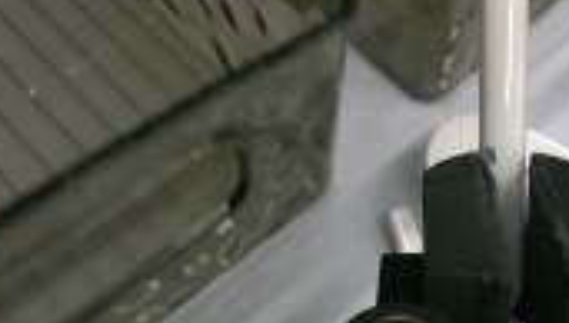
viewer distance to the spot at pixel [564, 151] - 22 cm.
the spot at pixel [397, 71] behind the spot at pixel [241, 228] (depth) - 4 cm.
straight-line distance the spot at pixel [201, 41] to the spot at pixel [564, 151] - 12 cm.
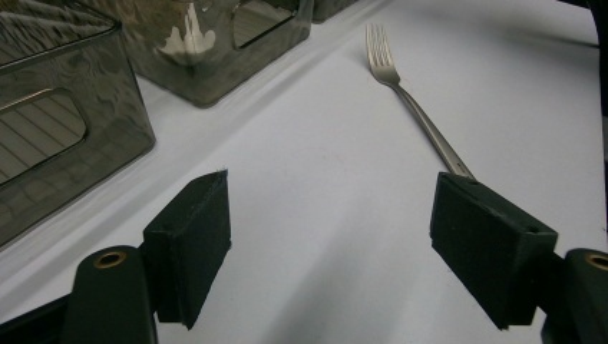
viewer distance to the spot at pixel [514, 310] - 7 cm.
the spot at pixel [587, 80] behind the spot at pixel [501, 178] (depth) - 9 cm.
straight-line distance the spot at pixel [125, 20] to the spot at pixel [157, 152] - 9 cm.
